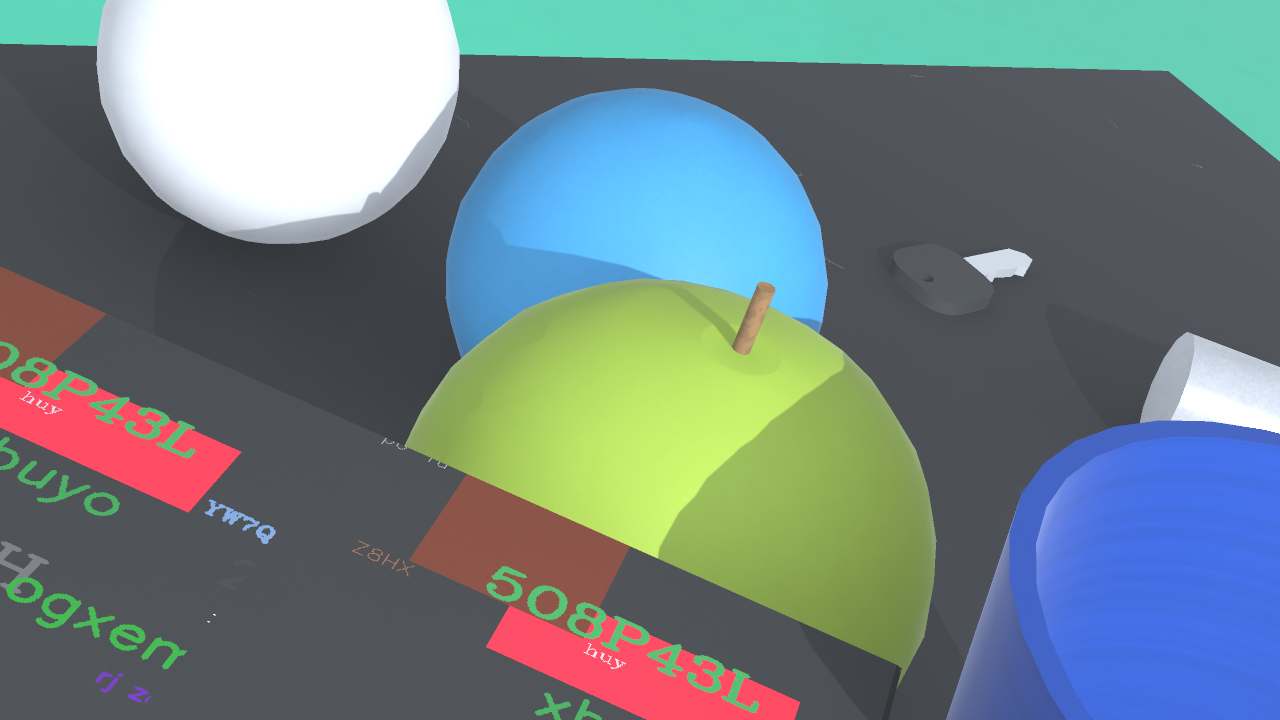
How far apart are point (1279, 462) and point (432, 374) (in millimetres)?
166

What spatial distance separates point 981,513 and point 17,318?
0.210 metres

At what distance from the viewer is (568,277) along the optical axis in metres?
0.302

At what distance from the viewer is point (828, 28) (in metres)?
2.943

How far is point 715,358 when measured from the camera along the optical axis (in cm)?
24.8

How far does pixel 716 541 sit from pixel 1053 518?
0.139 ft

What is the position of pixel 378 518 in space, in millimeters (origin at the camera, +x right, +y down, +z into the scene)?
(-28, 17, 203)

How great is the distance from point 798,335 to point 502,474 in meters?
0.048

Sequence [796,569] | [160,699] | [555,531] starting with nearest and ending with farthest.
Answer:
[160,699] → [555,531] → [796,569]

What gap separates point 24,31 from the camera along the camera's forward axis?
87.01 inches

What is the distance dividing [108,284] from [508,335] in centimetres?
11.4

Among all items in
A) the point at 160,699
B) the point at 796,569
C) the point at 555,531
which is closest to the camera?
the point at 160,699

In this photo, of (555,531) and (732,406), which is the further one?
(732,406)

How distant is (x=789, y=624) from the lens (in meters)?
0.209

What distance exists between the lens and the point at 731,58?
2.745 meters

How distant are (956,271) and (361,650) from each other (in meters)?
0.274

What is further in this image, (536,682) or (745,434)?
(745,434)

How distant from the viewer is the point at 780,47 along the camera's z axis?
282.9cm

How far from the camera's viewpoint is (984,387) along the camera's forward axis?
1.332 feet

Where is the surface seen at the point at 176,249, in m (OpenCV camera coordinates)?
(-0.087, -0.021, 0.357)

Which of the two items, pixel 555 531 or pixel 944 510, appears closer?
pixel 555 531

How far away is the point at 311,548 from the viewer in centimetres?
19.6

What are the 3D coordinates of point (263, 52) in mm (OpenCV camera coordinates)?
(-64, -52, 323)
